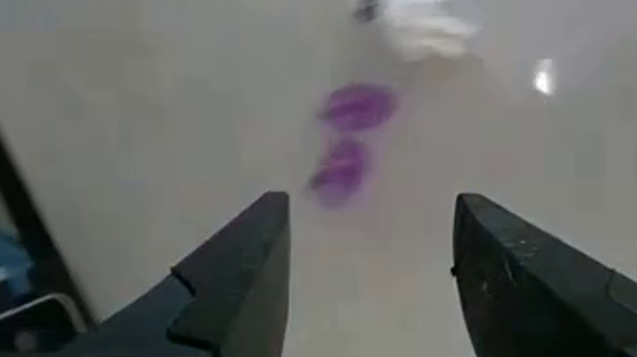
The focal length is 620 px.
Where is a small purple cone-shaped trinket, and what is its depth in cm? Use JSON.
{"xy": [358, 107], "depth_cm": 18.9}
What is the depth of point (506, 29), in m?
0.168
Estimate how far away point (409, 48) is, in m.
0.173
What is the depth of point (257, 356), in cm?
7.5
